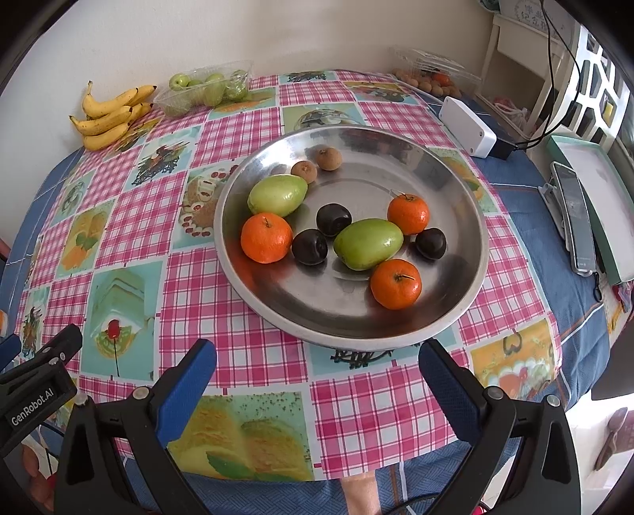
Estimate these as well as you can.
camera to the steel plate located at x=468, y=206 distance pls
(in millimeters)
Approx. 189 millimeters
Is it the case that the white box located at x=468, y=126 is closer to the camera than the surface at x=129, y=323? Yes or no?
No
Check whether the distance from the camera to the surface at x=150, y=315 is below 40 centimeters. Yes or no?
Yes
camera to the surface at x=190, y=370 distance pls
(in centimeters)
Approx. 7.8 centimeters
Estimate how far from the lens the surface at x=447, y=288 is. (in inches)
Approx. 6.9 inches
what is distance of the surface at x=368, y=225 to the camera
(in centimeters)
Approx. 17.6 centimeters
